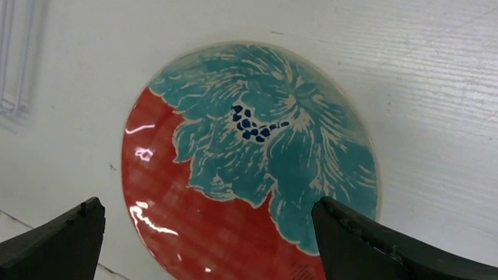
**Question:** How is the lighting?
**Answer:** The lighting is fairly dim, with bright reflections on the glossy red area.

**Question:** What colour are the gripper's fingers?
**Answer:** Black

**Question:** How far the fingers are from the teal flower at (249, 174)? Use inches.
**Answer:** 5.5 in

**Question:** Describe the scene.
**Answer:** A round, glossy item with a floral pattern in teal and red lies on a pale surface. Two dark gripper fingers reach in from the bottom corners, and part of a clear or pale object shows at the upper left.

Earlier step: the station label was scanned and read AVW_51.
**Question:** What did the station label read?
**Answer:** The station label read AVW_51.

